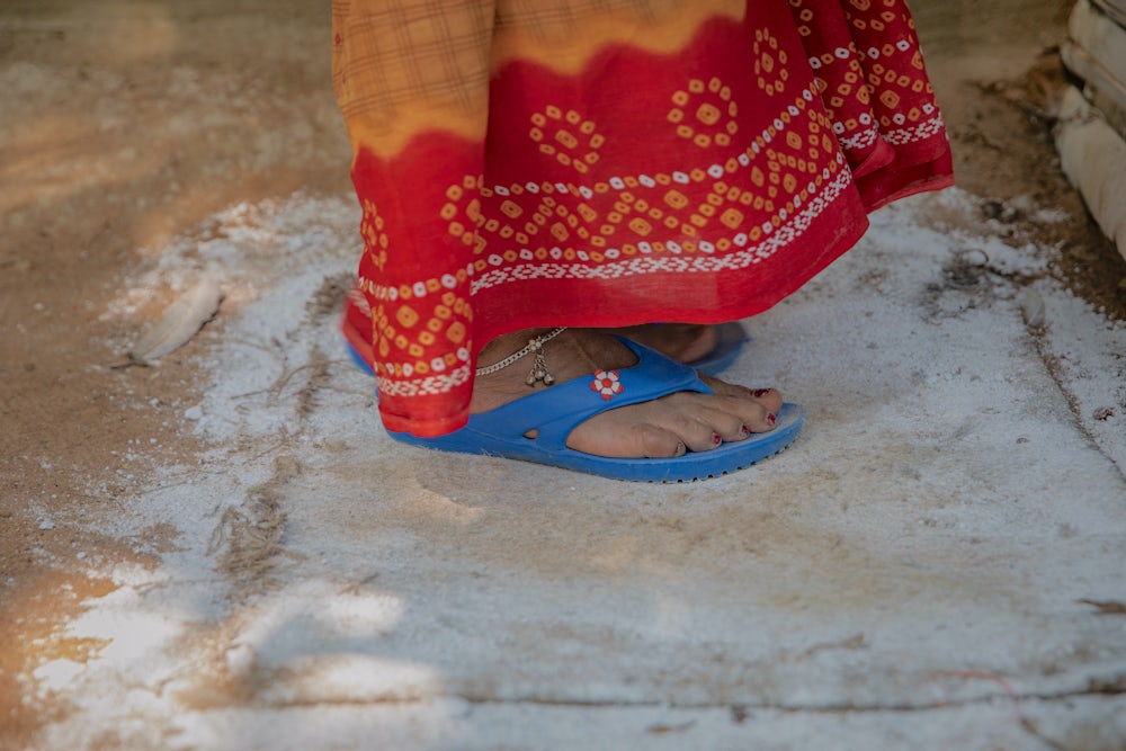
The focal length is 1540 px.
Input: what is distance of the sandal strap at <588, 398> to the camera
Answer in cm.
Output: 90.4 centimetres
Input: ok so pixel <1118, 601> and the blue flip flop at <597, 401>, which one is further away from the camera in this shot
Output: the blue flip flop at <597, 401>
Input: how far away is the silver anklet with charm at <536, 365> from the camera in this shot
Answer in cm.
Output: 91.5 centimetres
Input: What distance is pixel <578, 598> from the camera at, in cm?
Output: 81.4 centimetres
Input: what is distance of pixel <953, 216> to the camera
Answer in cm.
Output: 115.1 centimetres
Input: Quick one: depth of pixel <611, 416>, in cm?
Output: 90.5 centimetres
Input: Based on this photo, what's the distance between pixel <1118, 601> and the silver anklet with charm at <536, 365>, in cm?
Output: 34.9 centimetres
